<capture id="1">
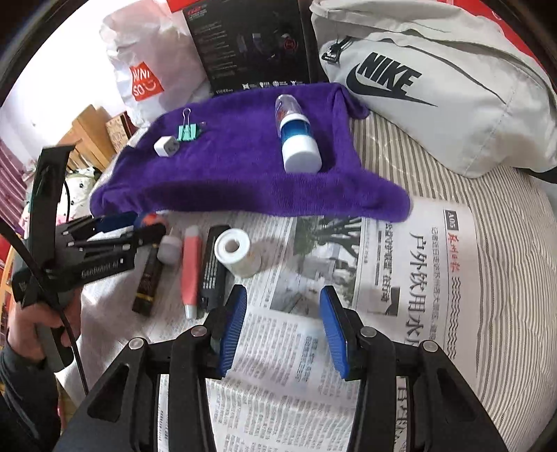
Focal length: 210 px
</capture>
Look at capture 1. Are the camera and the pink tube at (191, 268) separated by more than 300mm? Nope
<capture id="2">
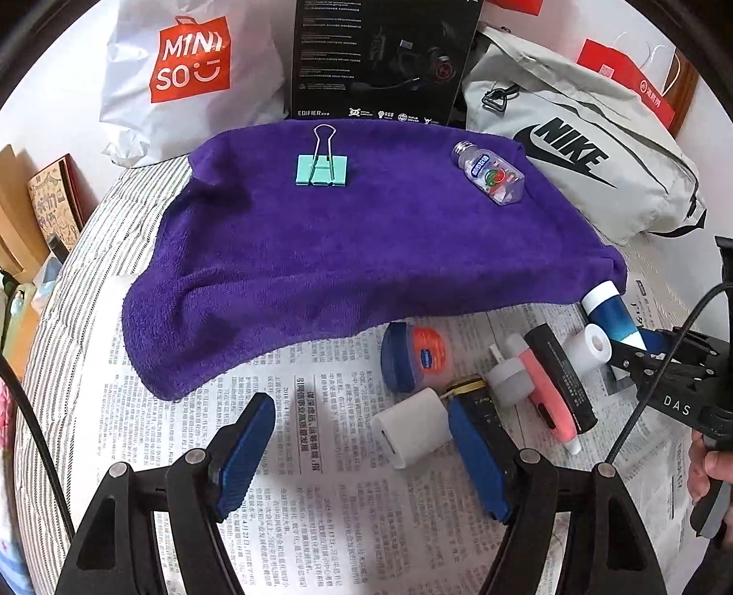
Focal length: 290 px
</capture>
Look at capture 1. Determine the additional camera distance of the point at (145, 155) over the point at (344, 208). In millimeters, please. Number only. 110
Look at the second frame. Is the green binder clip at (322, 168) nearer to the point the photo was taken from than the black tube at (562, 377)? Nope
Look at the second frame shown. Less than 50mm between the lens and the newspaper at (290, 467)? Nope
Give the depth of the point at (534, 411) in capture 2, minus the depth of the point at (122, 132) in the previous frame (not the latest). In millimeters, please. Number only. -438
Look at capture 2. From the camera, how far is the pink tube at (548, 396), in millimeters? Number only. 139
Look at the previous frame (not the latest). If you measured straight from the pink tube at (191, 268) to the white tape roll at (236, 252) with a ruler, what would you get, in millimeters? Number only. 52
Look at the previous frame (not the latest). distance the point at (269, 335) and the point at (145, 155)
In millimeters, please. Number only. 335
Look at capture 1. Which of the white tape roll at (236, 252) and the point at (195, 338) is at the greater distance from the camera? white tape roll at (236, 252)
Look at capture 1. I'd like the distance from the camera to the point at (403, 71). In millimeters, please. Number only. 159
